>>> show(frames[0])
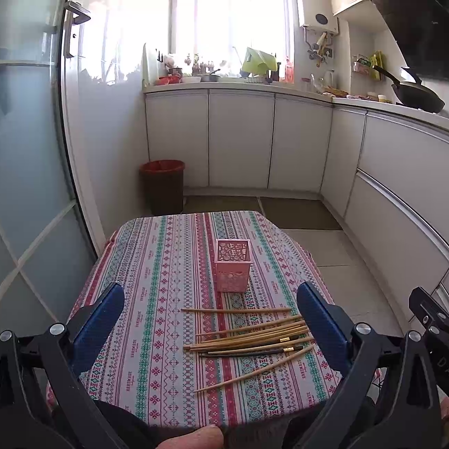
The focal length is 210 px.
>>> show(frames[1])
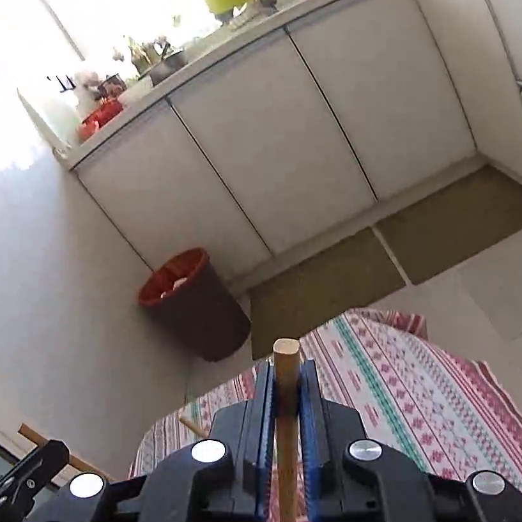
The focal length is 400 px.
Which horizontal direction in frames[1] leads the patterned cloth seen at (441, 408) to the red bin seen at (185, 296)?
Left
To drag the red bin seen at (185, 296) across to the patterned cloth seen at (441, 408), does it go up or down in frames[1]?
Down
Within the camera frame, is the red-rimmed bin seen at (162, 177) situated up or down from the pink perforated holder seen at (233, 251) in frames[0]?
Up
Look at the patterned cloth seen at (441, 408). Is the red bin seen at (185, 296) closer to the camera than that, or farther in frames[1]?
Farther
